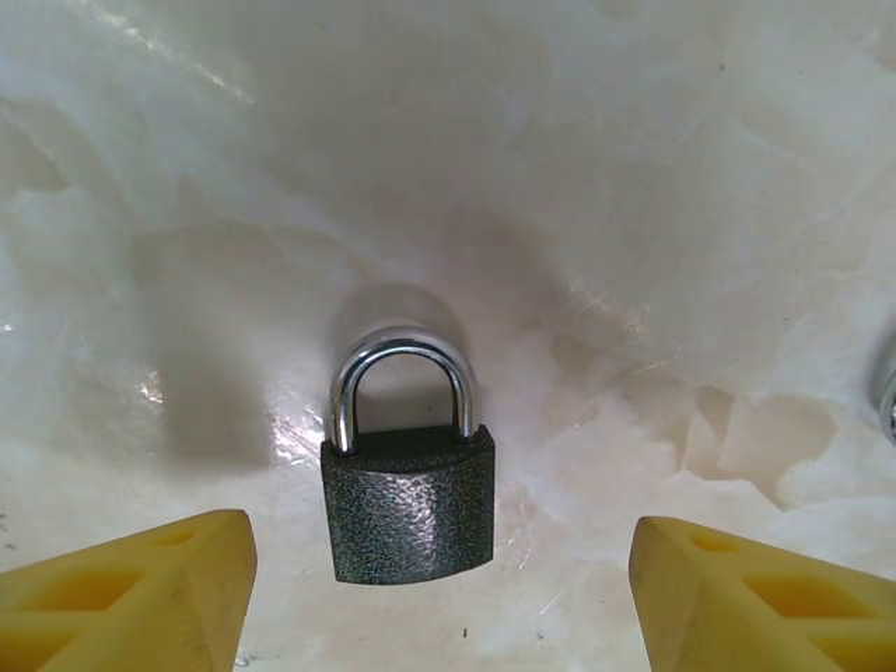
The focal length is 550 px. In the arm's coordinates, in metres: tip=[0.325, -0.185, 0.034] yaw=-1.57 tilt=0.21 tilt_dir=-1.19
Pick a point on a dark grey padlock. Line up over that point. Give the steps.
Dark grey padlock: pixel (409, 506)
Going straight down, the gripper lands at: (434, 509)
Error right in the picture: about -0.004 m
Error up in the picture: about 0.002 m
Picture right, in the arm's axes = (cos(yaw), sin(yaw)) = (cos(-1.57), sin(-1.57)) = (0.001, -1.000)
Picture up, in the arm's axes = (-sin(yaw), cos(yaw)) = (1.000, 0.001)
Move = error right * picture right + error up * picture up = -0.004 * (0.001, -1.000) + 0.002 * (1.000, 0.001) = (0.002, 0.004) m
New position = tip + move = (0.325, -0.185) + (0.002, 0.004) = (0.327, -0.181) m
Distance to move = sqrt(0.002^2 + 0.004^2) = 0.004 m
Lined up to begin with (within 0.02 m)? 0.004 < 0.02, so yes
